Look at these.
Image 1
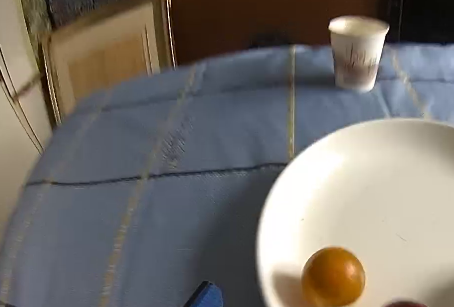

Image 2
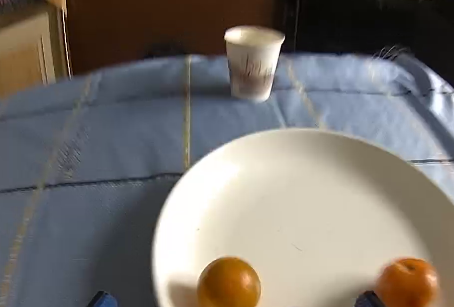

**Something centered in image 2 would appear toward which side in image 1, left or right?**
right

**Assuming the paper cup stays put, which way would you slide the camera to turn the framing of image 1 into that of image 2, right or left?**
right

